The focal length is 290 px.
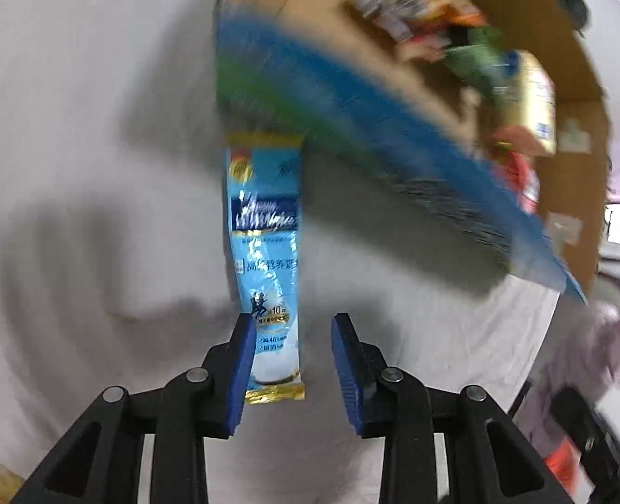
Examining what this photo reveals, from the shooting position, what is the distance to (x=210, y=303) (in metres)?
0.155

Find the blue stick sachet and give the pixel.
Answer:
(265, 256)

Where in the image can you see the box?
[577,47]

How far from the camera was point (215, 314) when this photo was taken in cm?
15.7

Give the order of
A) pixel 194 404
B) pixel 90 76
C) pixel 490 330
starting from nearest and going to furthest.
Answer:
1. pixel 194 404
2. pixel 90 76
3. pixel 490 330

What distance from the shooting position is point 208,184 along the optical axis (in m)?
0.145

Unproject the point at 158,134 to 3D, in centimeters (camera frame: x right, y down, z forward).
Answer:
(-8.3, -6.4, 13.0)

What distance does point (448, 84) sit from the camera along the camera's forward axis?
183mm

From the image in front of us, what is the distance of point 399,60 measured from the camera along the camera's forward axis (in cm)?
16.5

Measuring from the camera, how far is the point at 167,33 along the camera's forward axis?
4.63 inches

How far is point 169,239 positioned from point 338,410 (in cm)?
17.4

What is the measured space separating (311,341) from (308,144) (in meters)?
0.122

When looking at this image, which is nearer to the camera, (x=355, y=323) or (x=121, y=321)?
(x=121, y=321)

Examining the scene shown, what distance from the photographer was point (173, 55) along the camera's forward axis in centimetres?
12.3

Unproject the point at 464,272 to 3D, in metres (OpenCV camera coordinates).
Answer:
(0.133, 0.018, 0.219)

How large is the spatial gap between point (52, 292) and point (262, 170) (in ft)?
0.496

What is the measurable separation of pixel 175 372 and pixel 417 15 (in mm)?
286

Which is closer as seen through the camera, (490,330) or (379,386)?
(379,386)

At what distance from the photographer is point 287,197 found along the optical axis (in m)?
0.149
